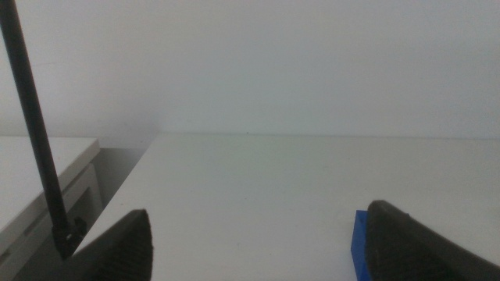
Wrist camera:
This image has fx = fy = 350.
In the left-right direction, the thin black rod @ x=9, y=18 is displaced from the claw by 0.253 m left.
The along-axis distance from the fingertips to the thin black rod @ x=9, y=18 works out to 0.288 m.
